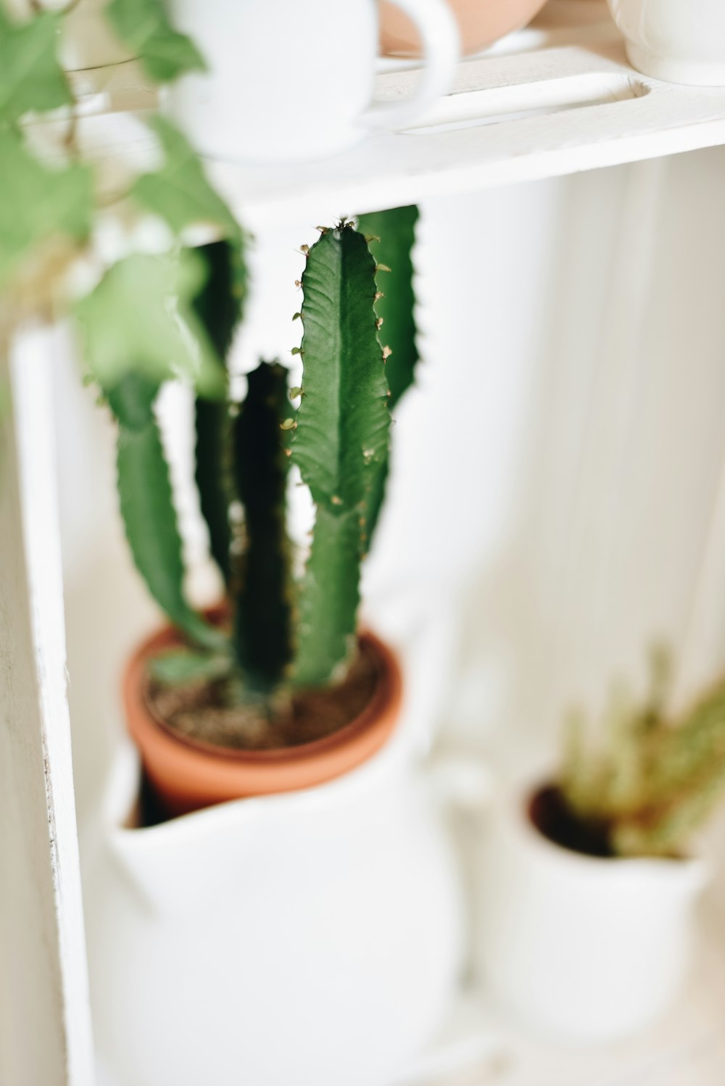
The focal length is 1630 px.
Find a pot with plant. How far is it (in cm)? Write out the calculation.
Pixel: (604, 871)
Edges: (545, 1031), (662, 656)
Size in pixels = sqrt((662 - 545)^2 + (1031 - 656)^2) = 393 px
Physical size: about 14.3 cm
Depth = focal length * physical size / size in pixels = 1630 * 14.3 / 393 = 59.3 cm
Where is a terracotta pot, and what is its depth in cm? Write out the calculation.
Pixel: (250, 768)
Edges: (141, 752), (391, 731)
Size in pixels = sqrt((391 - 141)^2 + (752 - 731)^2) = 251 px
Physical size: about 8.1 cm
Depth = focal length * physical size / size in pixels = 1630 * 8.1 / 251 = 52.6 cm
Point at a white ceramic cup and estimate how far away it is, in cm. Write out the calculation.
Pixel: (582, 930)
Edges: (484, 858), (673, 997)
Size in pixels = sqrt((673 - 484)^2 + (997 - 858)^2) = 235 px
Physical size: about 8.5 cm
Depth = focal length * physical size / size in pixels = 1630 * 8.5 / 235 = 59.0 cm
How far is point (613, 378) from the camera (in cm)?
63.2
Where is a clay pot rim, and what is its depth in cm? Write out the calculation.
Pixel: (277, 756)
Edges: (125, 704), (399, 713)
Size in pixels = sqrt((399 - 125)^2 + (713 - 704)^2) = 274 px
Physical size: about 9.1 cm
Depth = focal length * physical size / size in pixels = 1630 * 9.1 / 274 = 54.1 cm
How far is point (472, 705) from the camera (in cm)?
72.6
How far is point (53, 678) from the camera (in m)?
0.42
